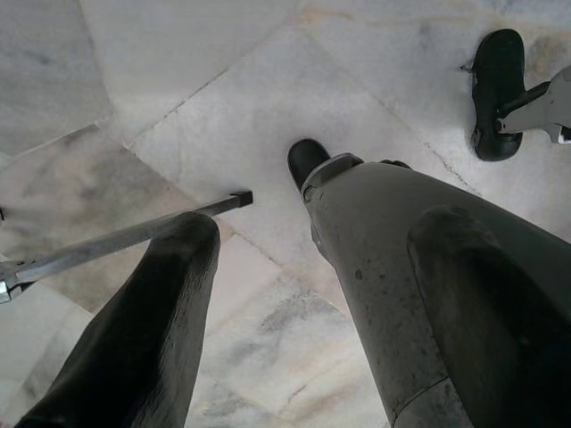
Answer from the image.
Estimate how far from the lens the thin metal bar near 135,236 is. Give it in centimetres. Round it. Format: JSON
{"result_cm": 41}
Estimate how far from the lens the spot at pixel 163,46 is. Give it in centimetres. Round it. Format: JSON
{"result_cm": 51}
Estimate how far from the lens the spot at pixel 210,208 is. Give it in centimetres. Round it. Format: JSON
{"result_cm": 52}
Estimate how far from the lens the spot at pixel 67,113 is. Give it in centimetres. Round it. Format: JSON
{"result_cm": 54}
